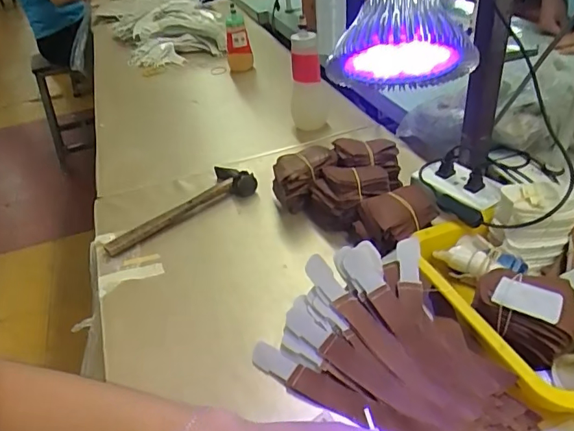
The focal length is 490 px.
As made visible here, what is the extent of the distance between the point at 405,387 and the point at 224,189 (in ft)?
1.392

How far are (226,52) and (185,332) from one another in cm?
93.1

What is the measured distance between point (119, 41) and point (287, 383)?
133.8 centimetres

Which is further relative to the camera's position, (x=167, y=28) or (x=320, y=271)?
(x=167, y=28)

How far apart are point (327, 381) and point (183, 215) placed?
361 millimetres

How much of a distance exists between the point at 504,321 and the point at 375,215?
19.2 centimetres

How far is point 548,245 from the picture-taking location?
1.826 ft

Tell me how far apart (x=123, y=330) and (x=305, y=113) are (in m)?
0.606

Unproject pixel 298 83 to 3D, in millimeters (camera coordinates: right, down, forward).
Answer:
(21, -245, 911)

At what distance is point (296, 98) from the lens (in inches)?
38.07

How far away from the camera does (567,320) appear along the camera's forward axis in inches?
17.33

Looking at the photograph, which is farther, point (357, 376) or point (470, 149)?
point (470, 149)

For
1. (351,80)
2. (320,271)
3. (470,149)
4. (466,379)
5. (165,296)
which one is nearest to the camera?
(351,80)

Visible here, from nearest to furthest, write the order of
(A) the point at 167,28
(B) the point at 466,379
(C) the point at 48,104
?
(B) the point at 466,379, (A) the point at 167,28, (C) the point at 48,104

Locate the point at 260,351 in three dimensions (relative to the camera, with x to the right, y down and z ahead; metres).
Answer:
(-0.028, 0.142, 0.513)

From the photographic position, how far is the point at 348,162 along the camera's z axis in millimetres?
698

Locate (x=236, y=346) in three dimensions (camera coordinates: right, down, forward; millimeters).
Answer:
(-56, 144, 541)

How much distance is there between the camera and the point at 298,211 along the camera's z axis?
2.320 ft

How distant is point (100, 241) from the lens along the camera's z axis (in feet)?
2.277

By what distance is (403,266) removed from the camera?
1.717 ft

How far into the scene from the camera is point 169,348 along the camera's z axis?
1.806 feet

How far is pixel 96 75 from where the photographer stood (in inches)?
66.38

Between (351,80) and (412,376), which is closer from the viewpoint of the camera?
(351,80)
